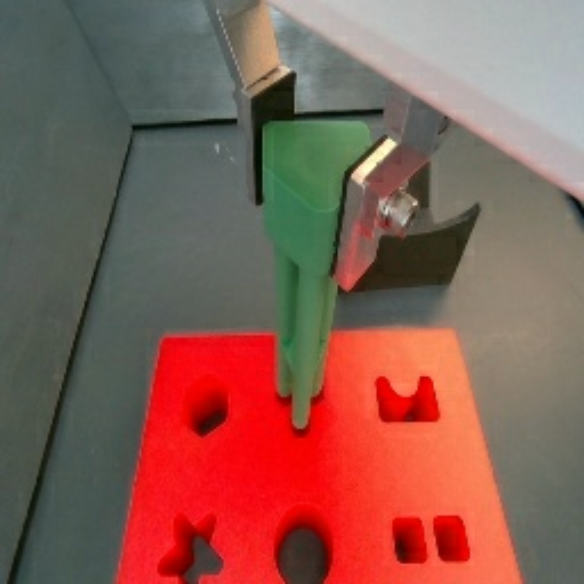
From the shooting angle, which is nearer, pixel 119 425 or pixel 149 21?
pixel 119 425

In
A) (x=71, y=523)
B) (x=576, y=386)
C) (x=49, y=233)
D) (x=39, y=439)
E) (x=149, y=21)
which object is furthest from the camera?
(x=149, y=21)

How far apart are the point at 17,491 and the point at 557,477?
40.7 cm

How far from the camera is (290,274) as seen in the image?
0.524ft

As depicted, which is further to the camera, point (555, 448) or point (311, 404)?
point (555, 448)

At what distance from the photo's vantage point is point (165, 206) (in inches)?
16.59

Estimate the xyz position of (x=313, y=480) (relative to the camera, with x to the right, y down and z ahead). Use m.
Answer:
(0.018, 0.088, 0.226)

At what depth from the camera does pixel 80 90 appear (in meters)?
0.42

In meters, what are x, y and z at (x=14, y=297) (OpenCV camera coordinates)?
(-0.224, 0.002, 0.293)

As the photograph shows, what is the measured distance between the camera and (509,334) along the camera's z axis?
0.33 meters

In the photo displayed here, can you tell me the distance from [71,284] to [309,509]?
27.6 centimetres

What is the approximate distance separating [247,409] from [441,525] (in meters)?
0.14

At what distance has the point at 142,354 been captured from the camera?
329 mm

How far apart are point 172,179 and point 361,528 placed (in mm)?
365

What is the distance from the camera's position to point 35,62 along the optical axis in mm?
371

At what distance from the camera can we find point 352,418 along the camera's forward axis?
24.5 cm

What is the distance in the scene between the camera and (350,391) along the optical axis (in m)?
0.25

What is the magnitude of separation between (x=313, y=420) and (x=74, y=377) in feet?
0.73

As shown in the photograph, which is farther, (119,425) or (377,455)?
(119,425)

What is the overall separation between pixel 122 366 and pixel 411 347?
0.824 feet

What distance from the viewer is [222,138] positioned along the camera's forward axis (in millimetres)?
482

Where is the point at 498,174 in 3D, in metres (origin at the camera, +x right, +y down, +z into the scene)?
(0.262, -0.111, 0.436)

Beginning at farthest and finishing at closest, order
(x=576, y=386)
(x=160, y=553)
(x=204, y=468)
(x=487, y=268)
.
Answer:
1. (x=487, y=268)
2. (x=576, y=386)
3. (x=204, y=468)
4. (x=160, y=553)
